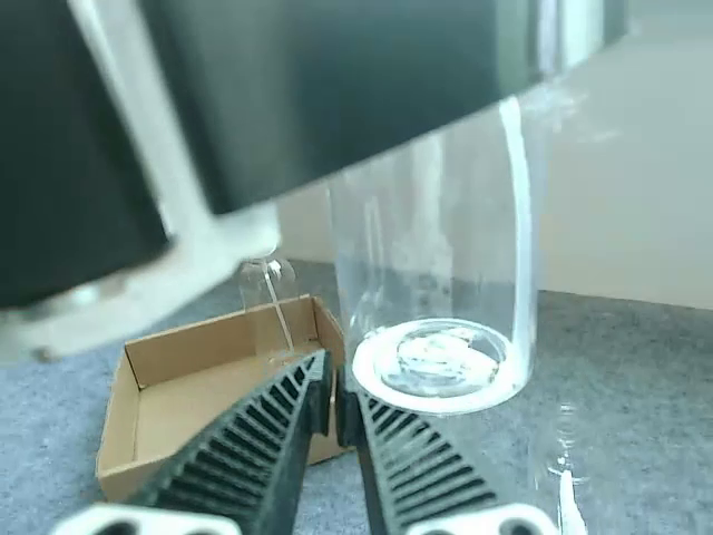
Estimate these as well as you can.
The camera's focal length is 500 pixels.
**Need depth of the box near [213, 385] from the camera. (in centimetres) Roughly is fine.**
It's roughly 39 centimetres from the lens.

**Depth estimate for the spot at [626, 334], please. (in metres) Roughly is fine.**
Approximately 0.38 metres.

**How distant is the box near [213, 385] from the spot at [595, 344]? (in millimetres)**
About 290 millimetres.

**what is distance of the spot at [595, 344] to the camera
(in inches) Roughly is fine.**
Around 15 inches.

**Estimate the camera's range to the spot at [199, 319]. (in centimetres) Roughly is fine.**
It's about 51 centimetres away.

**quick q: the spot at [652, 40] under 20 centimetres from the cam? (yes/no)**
No.

